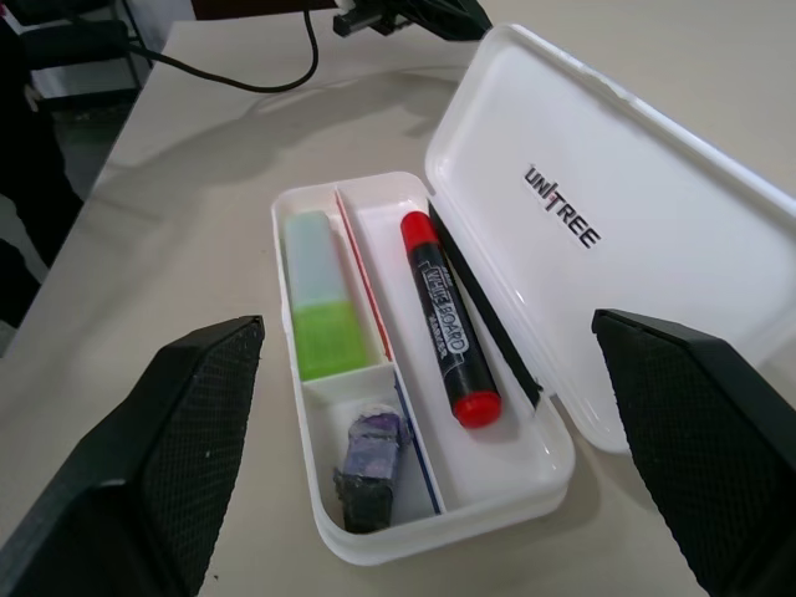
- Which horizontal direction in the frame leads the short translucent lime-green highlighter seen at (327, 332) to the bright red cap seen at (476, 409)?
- Right
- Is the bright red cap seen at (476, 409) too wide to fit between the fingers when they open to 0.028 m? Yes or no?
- No
